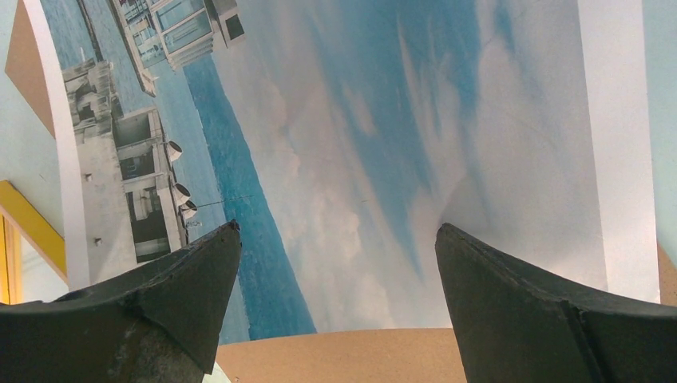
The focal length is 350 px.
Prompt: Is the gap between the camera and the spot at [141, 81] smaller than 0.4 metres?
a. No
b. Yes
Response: b

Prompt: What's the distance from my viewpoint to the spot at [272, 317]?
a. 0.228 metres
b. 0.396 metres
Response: a

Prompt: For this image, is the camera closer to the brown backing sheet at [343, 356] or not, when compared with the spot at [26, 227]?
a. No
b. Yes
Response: b

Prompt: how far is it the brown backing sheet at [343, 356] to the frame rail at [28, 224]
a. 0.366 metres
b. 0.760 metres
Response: a

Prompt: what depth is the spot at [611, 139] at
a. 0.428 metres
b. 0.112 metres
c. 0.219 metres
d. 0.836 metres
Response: b

